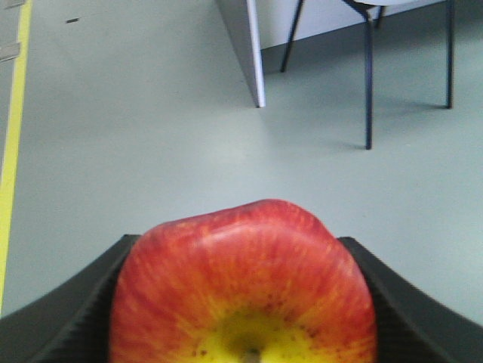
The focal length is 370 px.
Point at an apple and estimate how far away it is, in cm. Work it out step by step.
Pixel: (250, 283)
Edge pixels: (118, 281), (364, 281)
Size in the image = 364 - 118 = 246 px
Real size ≈ 6.3 cm
Distance from the camera = focal length × real size / size in the image = 370 × 6.3 / 246 = 9.5 cm
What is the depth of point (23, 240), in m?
1.309
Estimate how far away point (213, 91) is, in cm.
155.8
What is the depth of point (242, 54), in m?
1.495
